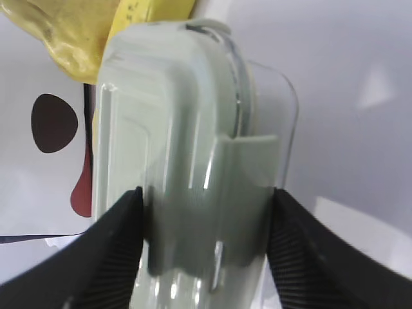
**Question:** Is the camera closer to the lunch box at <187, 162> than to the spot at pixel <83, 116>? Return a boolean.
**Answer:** true

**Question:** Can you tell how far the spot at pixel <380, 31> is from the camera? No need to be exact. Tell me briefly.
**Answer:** Approximately 4 inches.

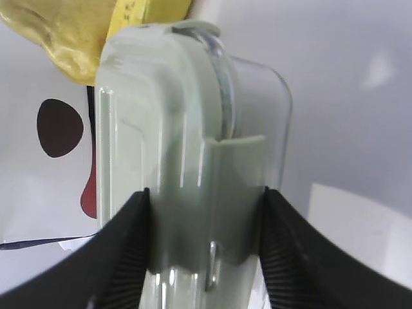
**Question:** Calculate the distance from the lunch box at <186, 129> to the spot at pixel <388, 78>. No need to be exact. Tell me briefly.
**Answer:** Around 3 inches.

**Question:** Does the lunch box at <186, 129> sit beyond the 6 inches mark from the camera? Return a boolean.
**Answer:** false

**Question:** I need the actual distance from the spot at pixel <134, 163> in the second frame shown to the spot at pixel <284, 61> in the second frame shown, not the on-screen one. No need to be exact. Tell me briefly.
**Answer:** approx 3 inches

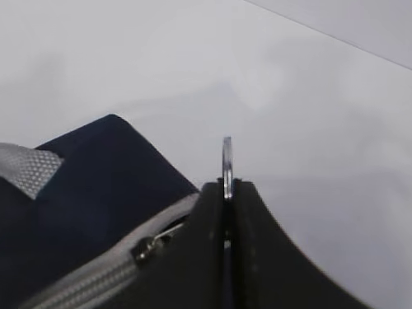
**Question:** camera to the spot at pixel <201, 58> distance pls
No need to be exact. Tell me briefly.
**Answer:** The camera is 19 inches from the spot at pixel <201, 58>.

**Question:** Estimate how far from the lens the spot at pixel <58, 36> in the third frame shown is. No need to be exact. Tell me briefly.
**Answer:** The depth is 20 inches.

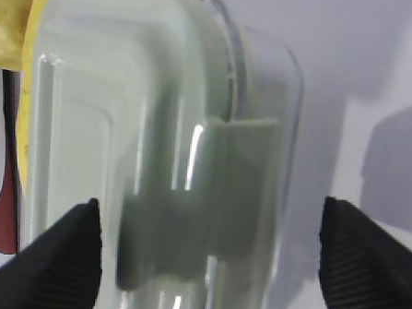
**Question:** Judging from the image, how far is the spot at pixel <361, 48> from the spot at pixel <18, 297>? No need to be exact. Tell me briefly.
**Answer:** Roughly 4 inches.

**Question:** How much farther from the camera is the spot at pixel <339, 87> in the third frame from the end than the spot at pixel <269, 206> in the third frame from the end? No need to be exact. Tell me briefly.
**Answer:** About 1 inch.

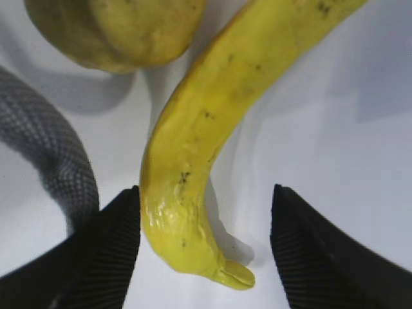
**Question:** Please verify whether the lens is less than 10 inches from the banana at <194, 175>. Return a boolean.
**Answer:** true

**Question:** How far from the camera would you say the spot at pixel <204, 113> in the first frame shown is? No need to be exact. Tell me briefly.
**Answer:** Close to 4 inches.

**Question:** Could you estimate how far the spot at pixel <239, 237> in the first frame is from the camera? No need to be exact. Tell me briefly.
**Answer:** About 4 inches from the camera.

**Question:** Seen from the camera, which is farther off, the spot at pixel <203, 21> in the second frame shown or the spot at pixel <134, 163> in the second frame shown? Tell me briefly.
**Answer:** That would be the spot at pixel <203, 21> in the second frame shown.

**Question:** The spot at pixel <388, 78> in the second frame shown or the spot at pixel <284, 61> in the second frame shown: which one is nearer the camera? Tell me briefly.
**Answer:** Pretty sure it's the spot at pixel <388, 78> in the second frame shown.

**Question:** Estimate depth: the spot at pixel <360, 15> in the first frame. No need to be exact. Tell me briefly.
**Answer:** The spot at pixel <360, 15> in the first frame sits about 5 inches away.

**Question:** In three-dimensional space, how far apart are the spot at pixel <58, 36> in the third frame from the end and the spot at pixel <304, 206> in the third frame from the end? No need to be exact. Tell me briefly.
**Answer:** Just about 14 inches.

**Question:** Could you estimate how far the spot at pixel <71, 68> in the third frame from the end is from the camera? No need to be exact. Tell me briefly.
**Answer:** About 19 inches from the camera.

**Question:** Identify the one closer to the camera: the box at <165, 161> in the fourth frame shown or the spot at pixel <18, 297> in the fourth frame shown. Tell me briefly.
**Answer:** The spot at pixel <18, 297> in the fourth frame shown, it seems.

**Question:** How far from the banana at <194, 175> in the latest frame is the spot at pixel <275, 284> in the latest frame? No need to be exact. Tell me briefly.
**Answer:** Roughly 4 inches in a straight line.

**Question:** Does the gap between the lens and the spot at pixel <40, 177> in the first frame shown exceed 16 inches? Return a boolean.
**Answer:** false

